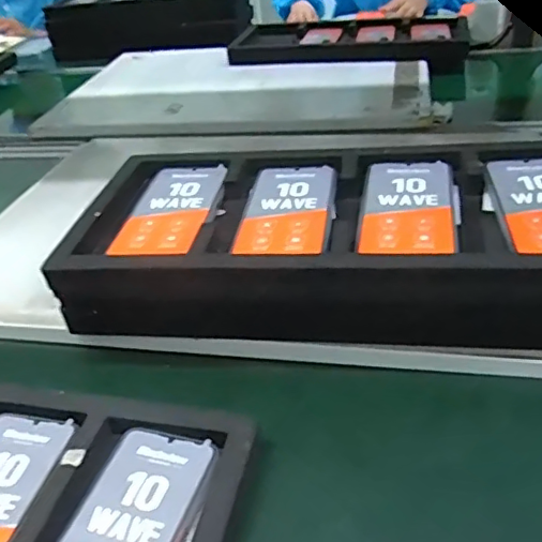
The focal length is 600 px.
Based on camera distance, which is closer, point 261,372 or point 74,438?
point 74,438

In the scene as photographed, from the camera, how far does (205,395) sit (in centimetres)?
52.5

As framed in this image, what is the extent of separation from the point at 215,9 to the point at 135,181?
100.9 centimetres

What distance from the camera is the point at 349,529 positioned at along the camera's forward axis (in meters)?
0.410

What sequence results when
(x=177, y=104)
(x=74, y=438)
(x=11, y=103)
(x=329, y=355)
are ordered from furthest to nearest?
1. (x=11, y=103)
2. (x=177, y=104)
3. (x=329, y=355)
4. (x=74, y=438)

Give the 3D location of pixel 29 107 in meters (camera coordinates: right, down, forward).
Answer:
(-0.584, -0.395, 1.461)

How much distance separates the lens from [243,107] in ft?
3.447

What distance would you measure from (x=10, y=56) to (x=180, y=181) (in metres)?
1.086

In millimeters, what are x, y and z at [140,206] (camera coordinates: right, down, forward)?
(-126, -63, 586)

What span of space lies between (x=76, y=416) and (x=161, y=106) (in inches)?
27.74

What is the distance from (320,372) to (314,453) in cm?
8.3

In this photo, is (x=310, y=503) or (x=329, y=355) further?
(x=329, y=355)

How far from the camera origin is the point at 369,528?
1.346 ft

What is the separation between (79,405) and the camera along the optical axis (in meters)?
0.485

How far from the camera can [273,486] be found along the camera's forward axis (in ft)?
1.416

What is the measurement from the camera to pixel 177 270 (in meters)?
0.478

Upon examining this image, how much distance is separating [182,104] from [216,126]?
96 mm

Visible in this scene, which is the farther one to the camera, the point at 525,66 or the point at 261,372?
the point at 525,66

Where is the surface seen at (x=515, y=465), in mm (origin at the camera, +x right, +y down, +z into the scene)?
(175, 139, 431)

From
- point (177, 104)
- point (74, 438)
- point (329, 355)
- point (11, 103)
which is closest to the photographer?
point (74, 438)

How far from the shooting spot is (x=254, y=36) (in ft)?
4.380

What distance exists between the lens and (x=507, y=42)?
1.231 meters

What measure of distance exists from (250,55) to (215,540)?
1.083 m
